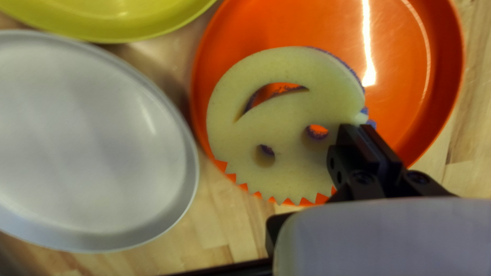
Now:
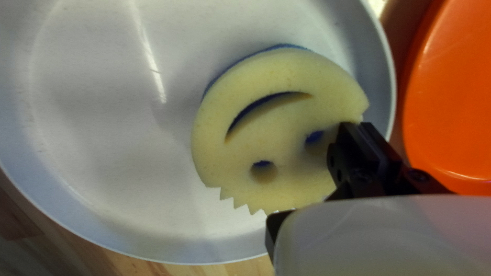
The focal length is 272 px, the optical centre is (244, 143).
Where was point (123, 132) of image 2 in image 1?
[20, 154]
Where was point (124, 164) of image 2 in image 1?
[25, 177]
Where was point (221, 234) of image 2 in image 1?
[112, 232]
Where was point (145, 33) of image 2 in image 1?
[21, 92]
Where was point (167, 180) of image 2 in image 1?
[58, 189]
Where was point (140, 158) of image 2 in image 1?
[35, 173]
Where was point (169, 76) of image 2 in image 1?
[43, 117]
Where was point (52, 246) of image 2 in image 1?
out of view
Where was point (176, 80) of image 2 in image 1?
[48, 120]
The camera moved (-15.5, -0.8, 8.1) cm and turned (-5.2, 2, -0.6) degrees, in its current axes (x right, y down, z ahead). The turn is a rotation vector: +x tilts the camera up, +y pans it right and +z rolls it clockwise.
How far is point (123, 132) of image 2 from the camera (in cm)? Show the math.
Same point in image 1: (20, 154)
Lens distortion: small
With the camera's turn undone = (20, 154) rotated by (5.2, -2, 0.6) degrees = (3, 127)
Shift in x = 3 − 123 = -120 px
Pixels from centre = 3 − 244 = -241 px
Depth = (focal length × move right − pixels from centre × move ahead) / shift = (272 × (-15.5) − (-241) × 8.1) / (-120) = (-4216 − (-1952.1)) / (-120) = -2263.9 / (-120) = 18.9 cm
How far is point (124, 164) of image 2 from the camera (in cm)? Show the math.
Same point in image 1: (25, 177)
Lens distortion: small
With the camera's turn undone = (25, 177) rotated by (5.2, -2, 0.6) degrees = (10, 150)
Shift in x = 10 − 124 = -114 px
Pixels from centre = 10 − 244 = -234 px
Depth = (focal length × move right − pixels from centre × move ahead) / shift = (272 × (-15.5) − (-234) × 8.1) / (-114) = (-4216 − (-1895.4)) / (-114) = -2320.6 / (-114) = 20.4 cm
